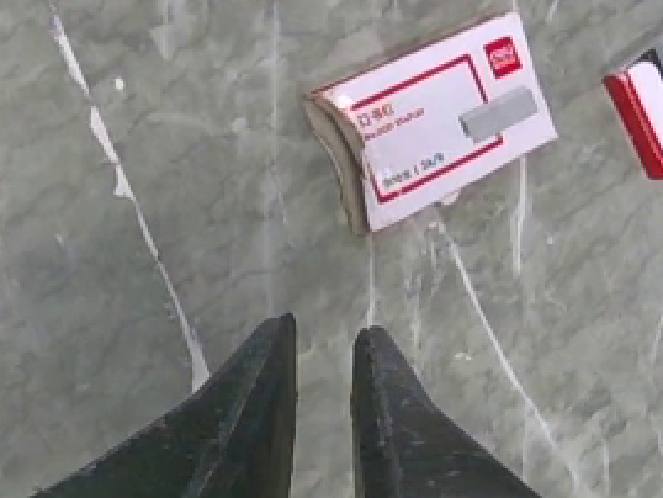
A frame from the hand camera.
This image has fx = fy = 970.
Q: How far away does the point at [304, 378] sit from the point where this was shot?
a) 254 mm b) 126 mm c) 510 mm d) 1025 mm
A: a
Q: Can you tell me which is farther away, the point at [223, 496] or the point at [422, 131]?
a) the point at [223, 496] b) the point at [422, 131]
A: b
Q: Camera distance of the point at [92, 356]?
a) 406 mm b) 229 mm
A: b
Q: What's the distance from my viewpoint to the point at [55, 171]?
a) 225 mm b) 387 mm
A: a
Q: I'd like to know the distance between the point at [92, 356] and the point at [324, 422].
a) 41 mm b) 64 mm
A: b
